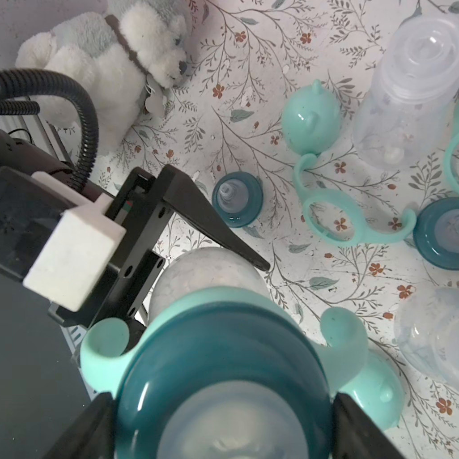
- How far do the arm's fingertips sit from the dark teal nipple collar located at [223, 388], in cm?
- It's 2.5 centimeters.
